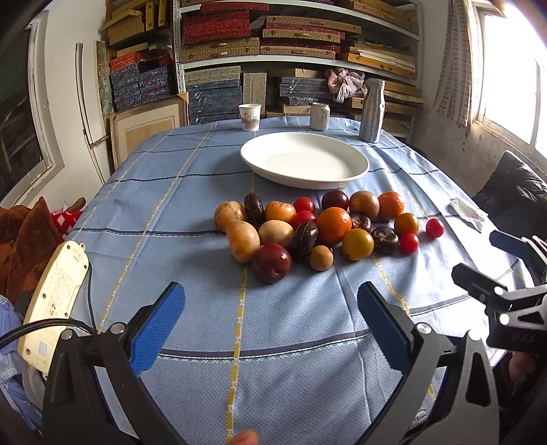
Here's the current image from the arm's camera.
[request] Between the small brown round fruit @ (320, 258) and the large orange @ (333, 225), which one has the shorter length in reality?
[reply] small brown round fruit
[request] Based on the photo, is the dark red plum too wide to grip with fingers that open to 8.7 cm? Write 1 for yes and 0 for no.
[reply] 0
